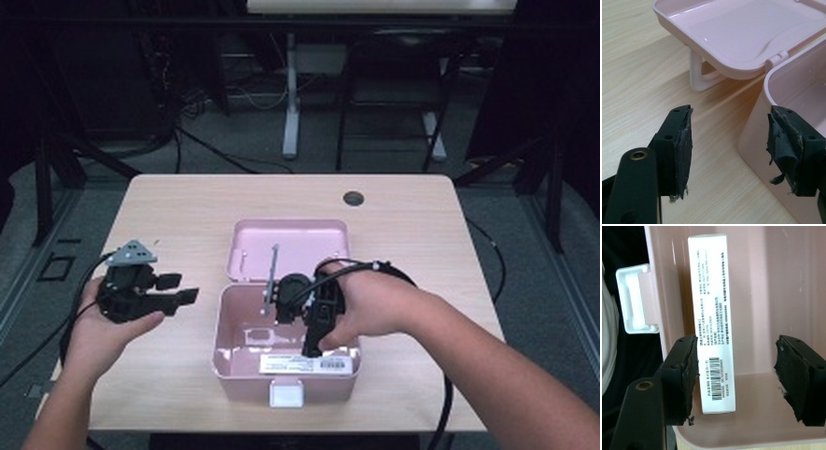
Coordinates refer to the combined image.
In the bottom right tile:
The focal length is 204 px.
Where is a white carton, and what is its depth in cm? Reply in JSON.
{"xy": [712, 319], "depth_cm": 15.8}
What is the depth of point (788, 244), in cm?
23.5
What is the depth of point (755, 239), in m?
0.23
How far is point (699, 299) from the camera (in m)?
0.15
